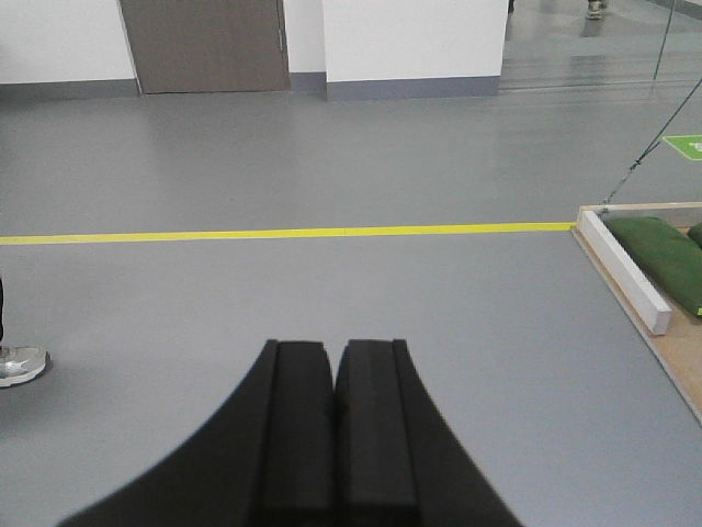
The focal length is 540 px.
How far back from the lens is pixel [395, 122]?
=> 9.0 feet
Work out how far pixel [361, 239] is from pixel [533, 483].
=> 3.1 feet
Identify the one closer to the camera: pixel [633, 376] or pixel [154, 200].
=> pixel [633, 376]
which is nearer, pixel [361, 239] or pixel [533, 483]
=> pixel [533, 483]
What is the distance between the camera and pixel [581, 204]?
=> 6.4 feet
